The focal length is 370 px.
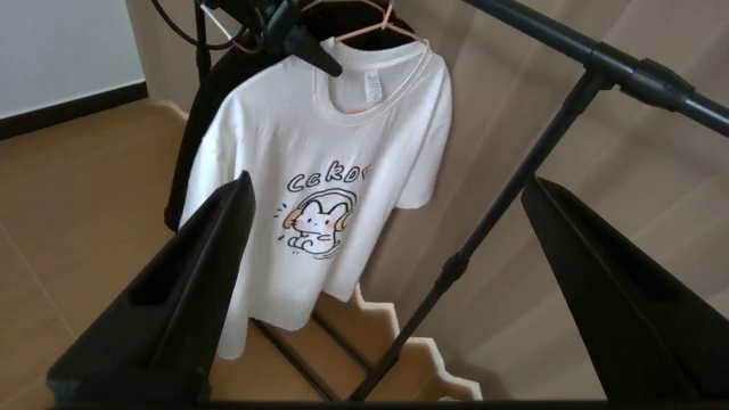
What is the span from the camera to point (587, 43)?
33.9cm

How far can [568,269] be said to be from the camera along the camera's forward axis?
0.355 ft

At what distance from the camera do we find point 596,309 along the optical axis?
4.21 inches

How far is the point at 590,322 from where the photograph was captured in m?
0.11

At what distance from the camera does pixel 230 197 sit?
114mm

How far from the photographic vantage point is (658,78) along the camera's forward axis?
31.4 centimetres
